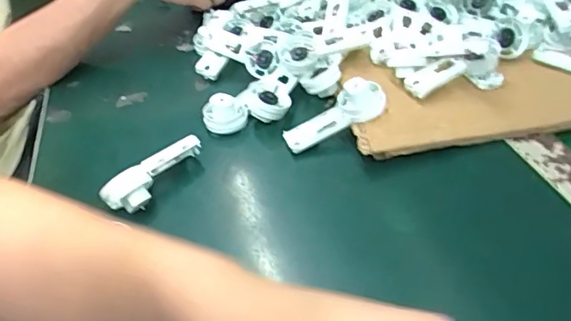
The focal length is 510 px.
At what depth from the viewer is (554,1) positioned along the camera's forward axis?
50.6 cm

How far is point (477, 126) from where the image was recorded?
42.1 centimetres

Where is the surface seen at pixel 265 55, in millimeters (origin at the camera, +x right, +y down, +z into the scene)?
(-21, -112, 544)

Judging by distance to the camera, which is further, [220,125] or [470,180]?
[220,125]

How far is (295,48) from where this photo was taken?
519 mm

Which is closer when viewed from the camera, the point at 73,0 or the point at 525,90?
the point at 525,90

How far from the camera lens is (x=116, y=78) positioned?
60.1cm

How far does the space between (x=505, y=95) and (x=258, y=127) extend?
0.748ft

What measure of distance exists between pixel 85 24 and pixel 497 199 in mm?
483

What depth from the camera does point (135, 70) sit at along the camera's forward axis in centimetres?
61.9

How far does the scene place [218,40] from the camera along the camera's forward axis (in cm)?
56.2

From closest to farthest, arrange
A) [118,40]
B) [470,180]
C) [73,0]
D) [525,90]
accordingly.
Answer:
1. [470,180]
2. [525,90]
3. [73,0]
4. [118,40]

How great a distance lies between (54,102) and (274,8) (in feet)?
0.901

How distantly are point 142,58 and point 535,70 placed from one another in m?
0.451

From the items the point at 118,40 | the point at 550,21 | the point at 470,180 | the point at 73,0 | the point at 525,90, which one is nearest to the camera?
the point at 470,180

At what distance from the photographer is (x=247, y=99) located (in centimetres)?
47.9

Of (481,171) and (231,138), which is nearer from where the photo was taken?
(481,171)

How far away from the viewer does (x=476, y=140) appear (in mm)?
419

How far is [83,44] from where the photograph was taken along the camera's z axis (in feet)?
1.963

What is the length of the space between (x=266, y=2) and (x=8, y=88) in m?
0.309

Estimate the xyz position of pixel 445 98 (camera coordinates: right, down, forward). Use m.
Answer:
(0.145, -0.057, 0.459)

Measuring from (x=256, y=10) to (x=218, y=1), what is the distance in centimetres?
8.6

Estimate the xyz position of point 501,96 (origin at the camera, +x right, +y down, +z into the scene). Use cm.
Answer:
(19.5, -5.8, 45.7)
